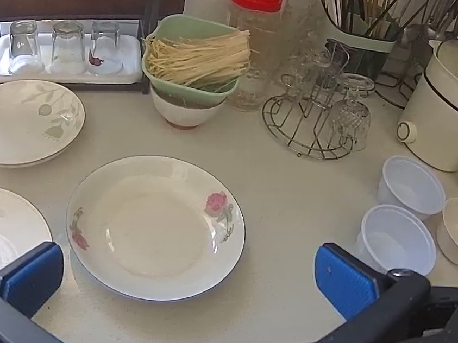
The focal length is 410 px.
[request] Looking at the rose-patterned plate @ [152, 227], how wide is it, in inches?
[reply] Somewhere near 7.9in.
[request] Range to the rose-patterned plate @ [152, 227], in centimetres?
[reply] Somewhere near 48.4cm.
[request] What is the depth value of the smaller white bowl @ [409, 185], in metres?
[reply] Approximately 0.615m.
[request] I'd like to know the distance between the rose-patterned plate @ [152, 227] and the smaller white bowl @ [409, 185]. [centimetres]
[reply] It comes to 43.5cm.
